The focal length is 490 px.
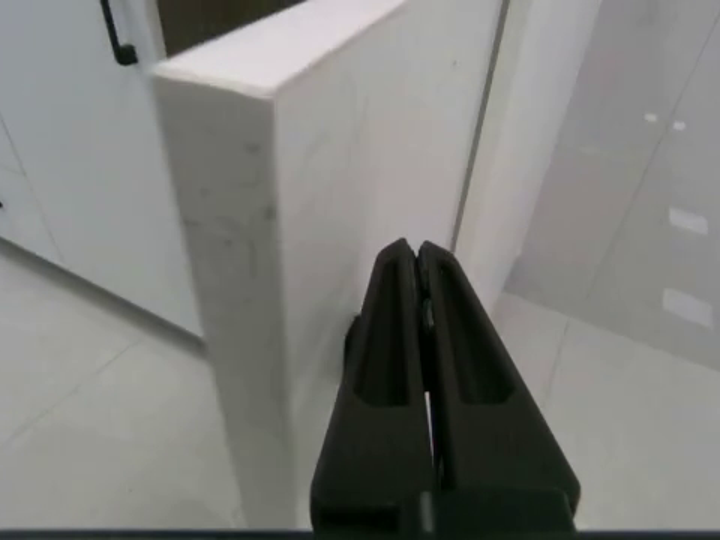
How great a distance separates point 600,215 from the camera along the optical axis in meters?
1.031

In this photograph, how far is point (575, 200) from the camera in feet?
3.423

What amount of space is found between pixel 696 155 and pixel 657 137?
7.9cm

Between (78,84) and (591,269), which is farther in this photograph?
(591,269)

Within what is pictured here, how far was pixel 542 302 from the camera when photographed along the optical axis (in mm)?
1213

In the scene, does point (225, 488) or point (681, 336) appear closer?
point (225, 488)

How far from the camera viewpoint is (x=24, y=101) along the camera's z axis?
807mm

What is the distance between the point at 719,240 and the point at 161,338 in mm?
1149

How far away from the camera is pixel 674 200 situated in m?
0.944

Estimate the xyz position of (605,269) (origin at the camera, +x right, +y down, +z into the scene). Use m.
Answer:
(0.562, -0.001, 1.093)

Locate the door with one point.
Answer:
[311,197]

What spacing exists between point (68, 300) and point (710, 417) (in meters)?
1.355

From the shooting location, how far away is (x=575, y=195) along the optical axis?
1.037 metres

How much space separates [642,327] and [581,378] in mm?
261

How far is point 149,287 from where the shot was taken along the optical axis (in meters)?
0.924

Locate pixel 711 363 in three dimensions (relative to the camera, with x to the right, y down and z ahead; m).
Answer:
(0.786, 0.210, 1.049)

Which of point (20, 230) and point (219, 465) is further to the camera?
point (20, 230)

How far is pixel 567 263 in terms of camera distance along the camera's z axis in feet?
3.710
